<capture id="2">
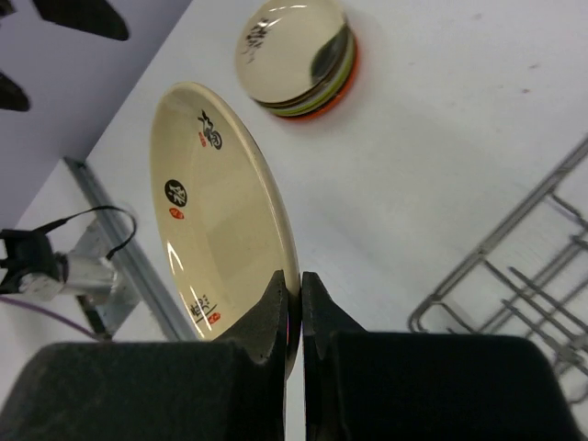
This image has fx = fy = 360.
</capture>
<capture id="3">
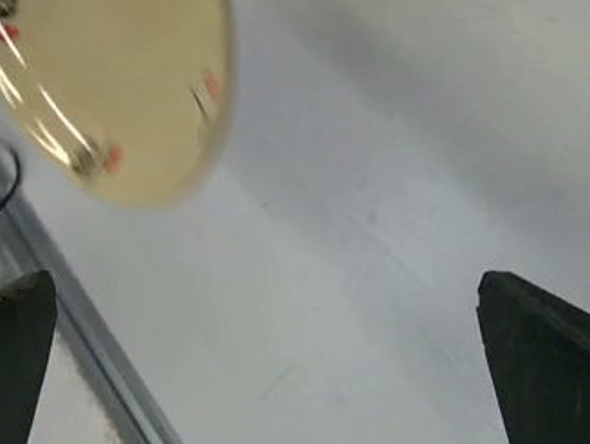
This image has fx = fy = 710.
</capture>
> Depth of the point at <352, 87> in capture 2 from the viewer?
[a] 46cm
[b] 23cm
[a]
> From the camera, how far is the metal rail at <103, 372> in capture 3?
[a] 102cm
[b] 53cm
[b]
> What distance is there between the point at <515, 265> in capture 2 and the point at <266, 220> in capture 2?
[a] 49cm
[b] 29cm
[b]
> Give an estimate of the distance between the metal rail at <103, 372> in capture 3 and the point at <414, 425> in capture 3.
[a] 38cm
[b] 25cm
[b]
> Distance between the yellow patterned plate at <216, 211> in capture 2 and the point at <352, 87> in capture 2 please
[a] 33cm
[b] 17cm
[a]
